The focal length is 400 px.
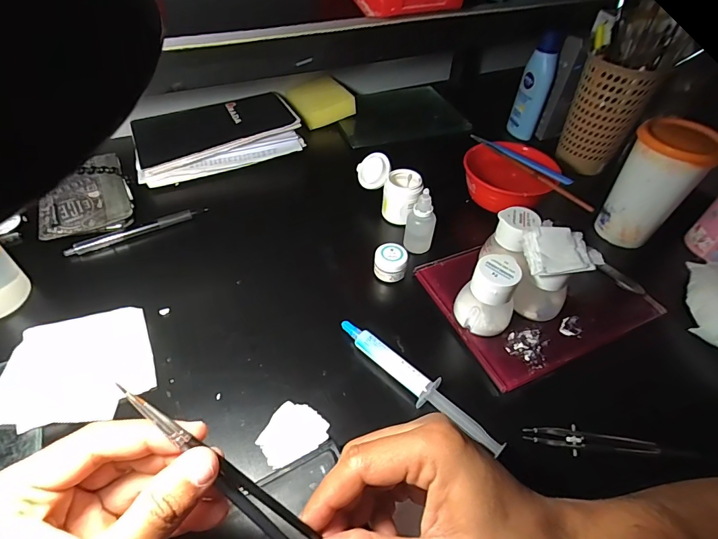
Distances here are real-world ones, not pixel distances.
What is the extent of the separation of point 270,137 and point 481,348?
38.1 cm

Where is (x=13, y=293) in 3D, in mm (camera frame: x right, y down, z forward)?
(-324, 22, 379)

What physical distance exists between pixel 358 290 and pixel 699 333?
0.32m

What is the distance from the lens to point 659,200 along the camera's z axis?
413 millimetres

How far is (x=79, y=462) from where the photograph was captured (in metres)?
0.18

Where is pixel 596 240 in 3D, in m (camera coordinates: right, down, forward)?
(0.284, -0.035, 0.484)

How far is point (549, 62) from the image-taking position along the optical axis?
542 millimetres

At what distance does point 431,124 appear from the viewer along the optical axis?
0.62 meters

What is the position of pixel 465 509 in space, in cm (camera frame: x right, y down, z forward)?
(4.9, 11.1, 18.8)

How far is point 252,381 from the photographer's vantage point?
0.33 metres

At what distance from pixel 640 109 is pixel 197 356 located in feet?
1.89

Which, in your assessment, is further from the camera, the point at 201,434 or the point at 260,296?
the point at 260,296

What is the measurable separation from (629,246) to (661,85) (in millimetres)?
199

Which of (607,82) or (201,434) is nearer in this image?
(201,434)

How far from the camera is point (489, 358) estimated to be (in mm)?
351

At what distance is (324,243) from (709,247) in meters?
0.41

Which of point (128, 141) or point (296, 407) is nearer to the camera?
point (296, 407)

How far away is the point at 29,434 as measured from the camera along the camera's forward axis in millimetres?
296

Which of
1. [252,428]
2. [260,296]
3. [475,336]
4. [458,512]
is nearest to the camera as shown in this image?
[458,512]

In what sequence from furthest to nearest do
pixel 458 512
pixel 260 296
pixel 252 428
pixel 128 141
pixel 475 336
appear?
pixel 128 141, pixel 260 296, pixel 475 336, pixel 252 428, pixel 458 512

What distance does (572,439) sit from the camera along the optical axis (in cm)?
30.4

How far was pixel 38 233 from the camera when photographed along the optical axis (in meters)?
0.41

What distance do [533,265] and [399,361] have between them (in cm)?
13.8
